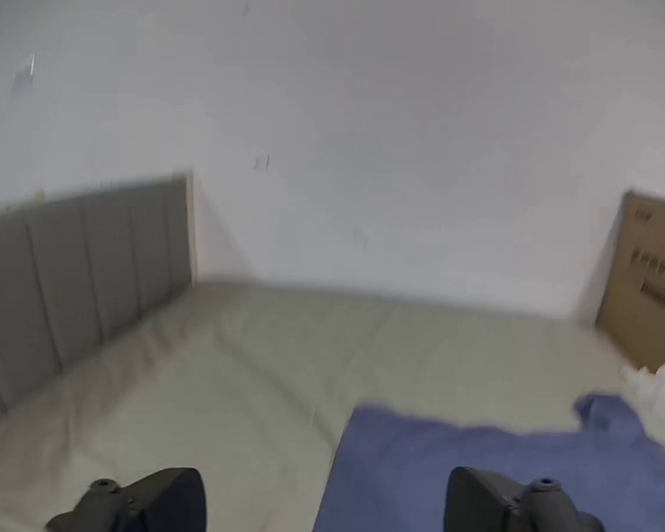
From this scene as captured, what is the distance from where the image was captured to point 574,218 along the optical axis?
3.062 ft

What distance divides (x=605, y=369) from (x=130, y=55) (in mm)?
1884

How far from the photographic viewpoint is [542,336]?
33.38 inches

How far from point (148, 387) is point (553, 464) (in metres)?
0.723

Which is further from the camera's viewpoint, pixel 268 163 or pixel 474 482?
pixel 268 163

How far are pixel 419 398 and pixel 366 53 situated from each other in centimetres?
96.5

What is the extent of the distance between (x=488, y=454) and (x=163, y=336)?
0.733 m

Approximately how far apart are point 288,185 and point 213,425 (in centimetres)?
78.6

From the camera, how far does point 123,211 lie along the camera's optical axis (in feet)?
2.428

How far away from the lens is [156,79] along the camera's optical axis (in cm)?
100.9

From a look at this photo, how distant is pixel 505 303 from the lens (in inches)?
40.90

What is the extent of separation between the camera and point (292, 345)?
72.3 cm

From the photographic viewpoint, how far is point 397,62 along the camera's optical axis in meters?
0.905

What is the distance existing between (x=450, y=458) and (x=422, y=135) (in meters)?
0.873

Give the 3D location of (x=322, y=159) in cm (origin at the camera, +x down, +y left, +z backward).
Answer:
(-33.6, 3.1, -102.1)

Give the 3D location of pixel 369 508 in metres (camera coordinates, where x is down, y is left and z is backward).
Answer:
(0.294, -0.047, -0.334)

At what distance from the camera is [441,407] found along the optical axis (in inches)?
21.10

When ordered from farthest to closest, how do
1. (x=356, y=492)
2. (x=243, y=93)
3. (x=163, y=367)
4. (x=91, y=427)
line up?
(x=243, y=93) > (x=163, y=367) > (x=91, y=427) > (x=356, y=492)

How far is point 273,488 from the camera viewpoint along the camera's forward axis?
0.356 meters

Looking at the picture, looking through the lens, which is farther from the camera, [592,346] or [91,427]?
[592,346]

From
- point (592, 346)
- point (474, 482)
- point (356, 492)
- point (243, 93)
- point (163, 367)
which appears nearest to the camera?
point (474, 482)

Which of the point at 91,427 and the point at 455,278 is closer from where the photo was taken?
the point at 91,427

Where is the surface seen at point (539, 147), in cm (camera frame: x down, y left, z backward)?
(-39.9, -64.8, -90.0)
